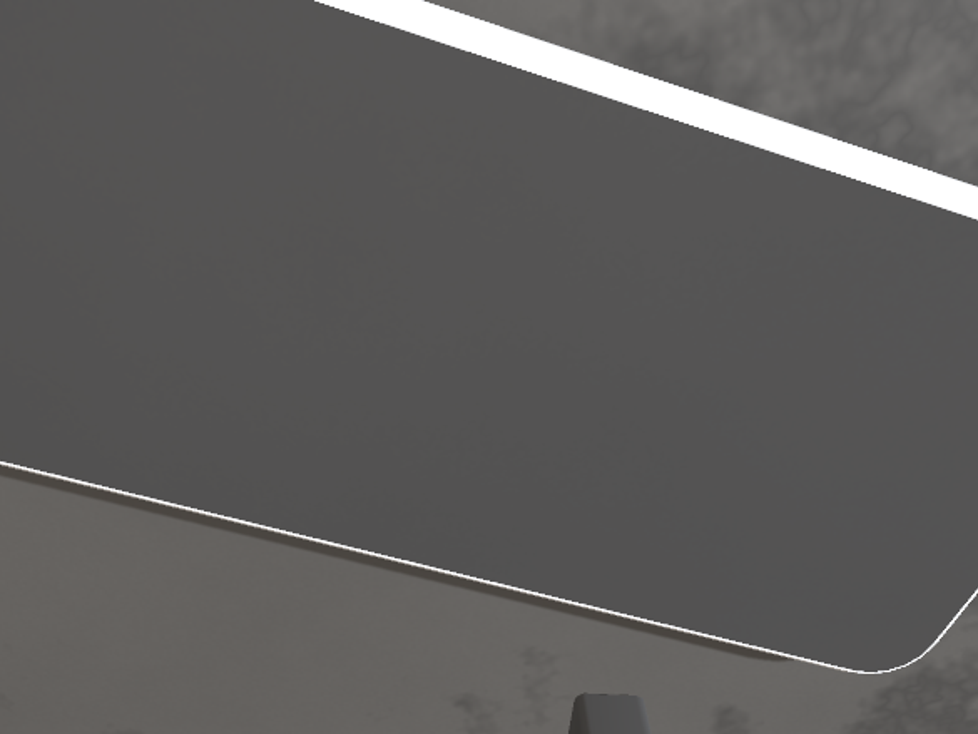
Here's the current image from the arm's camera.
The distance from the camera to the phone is thirteen centimetres.
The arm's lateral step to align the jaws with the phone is three centimetres to the right.
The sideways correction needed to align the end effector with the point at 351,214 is one centimetre to the right.
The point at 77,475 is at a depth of fourteen centimetres.
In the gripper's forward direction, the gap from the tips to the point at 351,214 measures four centimetres.
